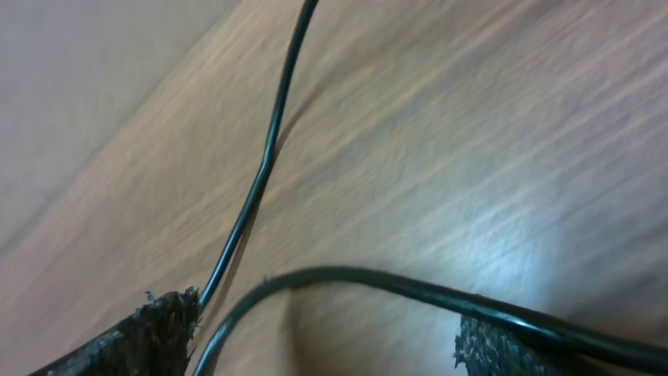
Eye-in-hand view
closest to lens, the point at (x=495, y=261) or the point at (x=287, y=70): point at (x=495, y=261)
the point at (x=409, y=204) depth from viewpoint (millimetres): 122
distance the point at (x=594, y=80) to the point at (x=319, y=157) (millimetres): 100
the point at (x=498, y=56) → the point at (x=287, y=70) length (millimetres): 102
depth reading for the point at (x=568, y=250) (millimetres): 92
